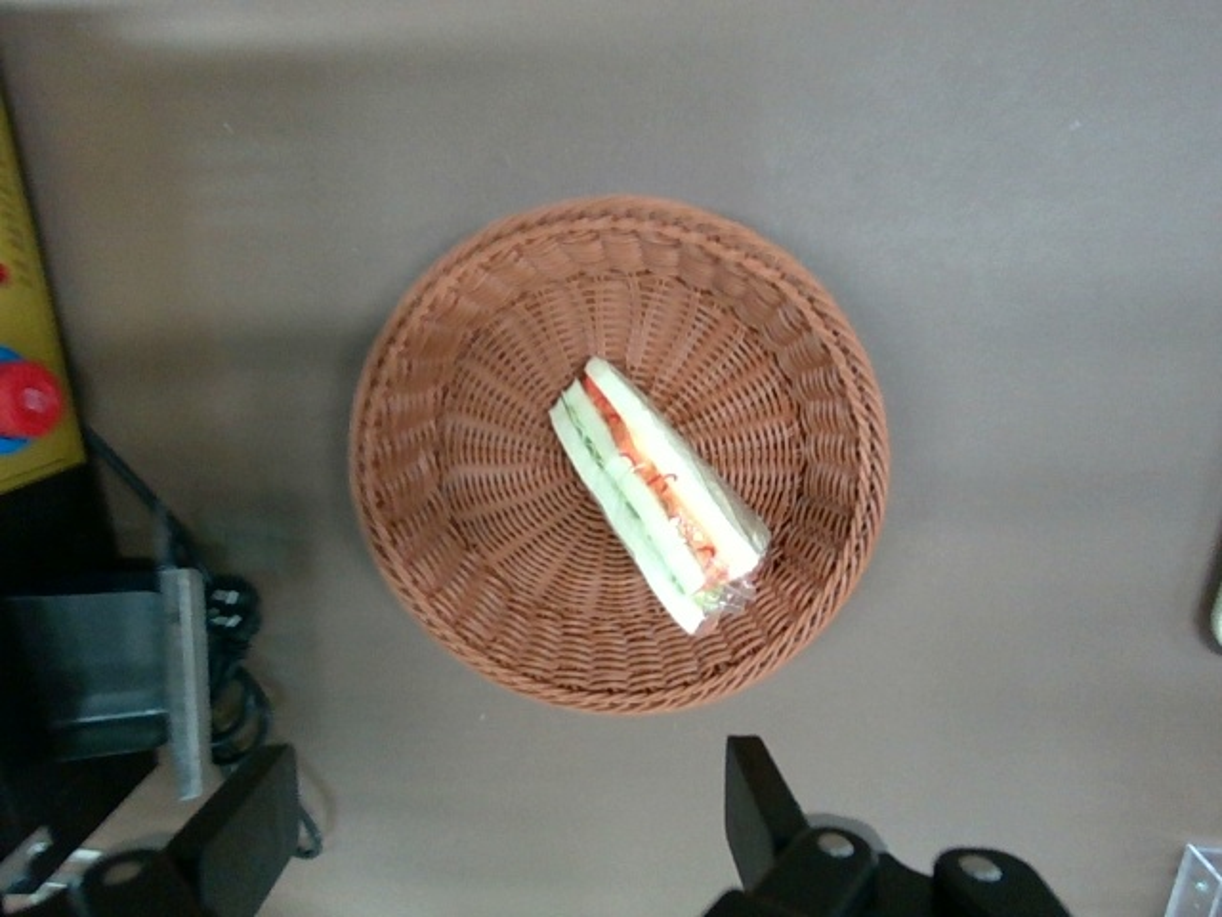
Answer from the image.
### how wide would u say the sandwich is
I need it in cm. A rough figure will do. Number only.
6

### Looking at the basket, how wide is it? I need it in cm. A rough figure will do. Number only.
29

